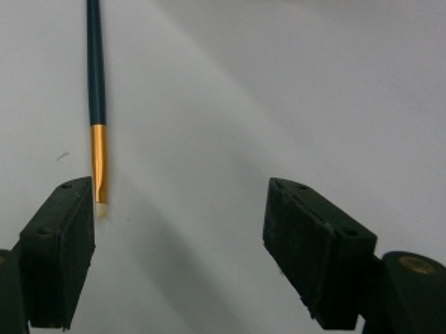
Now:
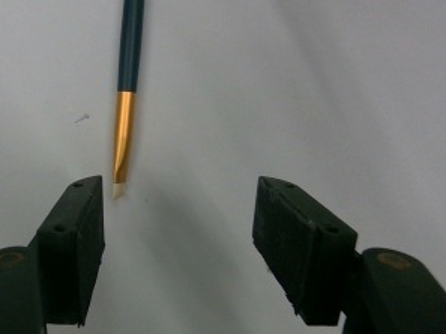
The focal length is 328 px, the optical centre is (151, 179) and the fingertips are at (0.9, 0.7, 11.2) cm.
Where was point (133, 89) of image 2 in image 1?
[103, 122]
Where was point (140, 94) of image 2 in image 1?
[110, 127]
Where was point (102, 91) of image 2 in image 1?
[79, 131]
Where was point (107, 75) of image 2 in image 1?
[81, 117]
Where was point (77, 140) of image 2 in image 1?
[59, 174]
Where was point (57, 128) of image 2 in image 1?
[40, 166]
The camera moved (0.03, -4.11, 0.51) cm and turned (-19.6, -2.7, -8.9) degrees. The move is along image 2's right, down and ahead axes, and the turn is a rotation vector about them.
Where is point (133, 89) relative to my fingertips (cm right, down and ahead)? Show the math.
In image 1: (103, 122)
Lens distortion: small
Without the rotation = (103, 122) rotated by (19.6, 2.7, 8.9) degrees = (134, -12)
Disparity in y = -12 - 89 = -101 px
Pixels from centre = -12 - 179 = -191 px
Depth = (focal length * move down - pixels from centre * move ahead) / disparity = (328 * (-4.11) - (-191) * 0.51) / (-101) = (-1348.08 - (-97.41)) / (-101) = -1250.67 / (-101) = 12.4 cm
Right of the camera = (x - centre x) * depth / focal length = (133 - 151) * 12.4 / 328 = -0.7 cm
Down from the camera = (y - centre y) * depth / focal length = (89 - 179) * 12.4 / 328 = -3.4 cm
From the fingertips = (right, down, depth) - fingertips = (-0.7, -3.4, 12.4) - (0.9, 0.7, 11.2) = (-1.6, -4.1, 1.2) cm
Between the fingers? no
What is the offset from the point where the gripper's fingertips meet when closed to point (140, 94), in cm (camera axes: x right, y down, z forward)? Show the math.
In image 1: (110, 127)
Lens distortion: small
Without the rotation = (110, 127) rotated by (19.6, 2.7, 8.9) degrees = (141, -4)
Disparity in y = -4 - 94 = -98 px
Pixels from centre = -4 - 179 = -183 px
Depth = (focal length * move down - pixels from centre * move ahead) / disparity = (328 * (-4.11) - (-183) * 0.51) / (-98) = (-1348.08 - (-93.33)) / (-98) = -1254.75 / (-98) = 12.8 cm
Right of the camera = (x - centre x) * depth / focal length = (140 - 151) * 12.8 / 328 = -0.4 cm
Down from the camera = (y - centre y) * depth / focal length = (94 - 179) * 12.8 / 328 = -3.3 cm
From the fingertips = (right, down, depth) - fingertips = (-0.4, -3.3, 12.8) - (0.9, 0.7, 11.2) = (-1.3, -4.0, 1.6) cm
Between the fingers? no
